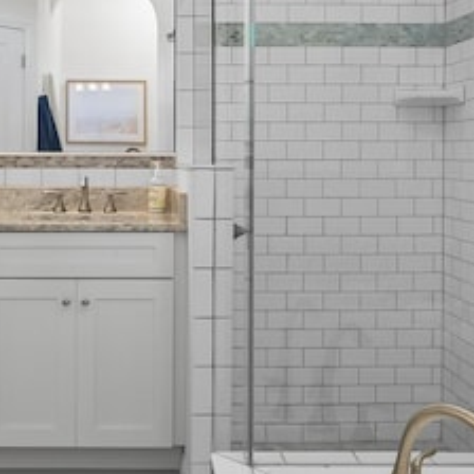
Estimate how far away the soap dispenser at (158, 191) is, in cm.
310.4
